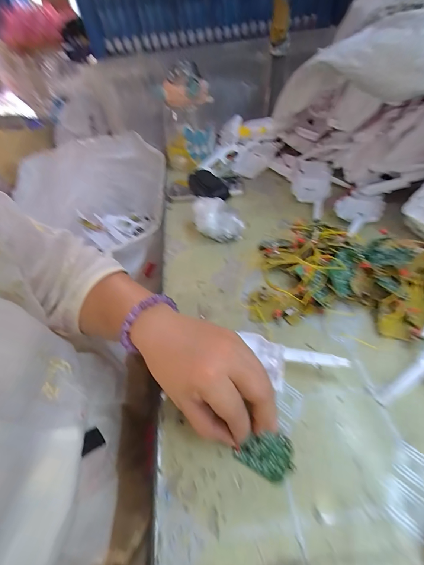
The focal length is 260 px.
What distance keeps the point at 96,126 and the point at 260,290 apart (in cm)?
119.5

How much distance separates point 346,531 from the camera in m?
0.181

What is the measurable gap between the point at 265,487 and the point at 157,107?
1.002 meters

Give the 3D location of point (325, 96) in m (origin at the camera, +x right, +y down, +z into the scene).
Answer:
(0.195, -0.320, 0.451)

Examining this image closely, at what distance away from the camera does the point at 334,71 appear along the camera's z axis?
0.348 meters

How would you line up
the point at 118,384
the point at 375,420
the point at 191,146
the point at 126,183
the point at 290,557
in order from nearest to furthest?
1. the point at 290,557
2. the point at 375,420
3. the point at 118,384
4. the point at 191,146
5. the point at 126,183

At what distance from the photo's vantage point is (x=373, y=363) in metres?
0.259

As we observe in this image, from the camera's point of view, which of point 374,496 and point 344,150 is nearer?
point 374,496

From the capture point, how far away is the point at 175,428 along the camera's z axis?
0.770 feet

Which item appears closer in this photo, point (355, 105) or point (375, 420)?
point (375, 420)

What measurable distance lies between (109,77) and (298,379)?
110.9 centimetres

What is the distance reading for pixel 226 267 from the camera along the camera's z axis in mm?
371

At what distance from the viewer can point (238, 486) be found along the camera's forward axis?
0.203m

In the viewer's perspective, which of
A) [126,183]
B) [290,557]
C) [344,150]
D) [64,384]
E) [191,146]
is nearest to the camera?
[290,557]

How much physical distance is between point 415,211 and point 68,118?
1.439 metres

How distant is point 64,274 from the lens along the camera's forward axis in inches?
12.05

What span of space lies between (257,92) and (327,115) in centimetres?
51.6

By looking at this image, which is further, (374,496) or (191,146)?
(191,146)

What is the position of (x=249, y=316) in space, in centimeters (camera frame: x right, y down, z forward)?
(4.4, 4.1, 31.1)

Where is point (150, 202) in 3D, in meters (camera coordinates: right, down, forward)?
(-0.172, -0.221, 0.729)

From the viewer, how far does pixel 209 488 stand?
0.666 ft

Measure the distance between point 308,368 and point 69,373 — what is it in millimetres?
247

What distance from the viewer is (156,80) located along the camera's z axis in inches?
33.45
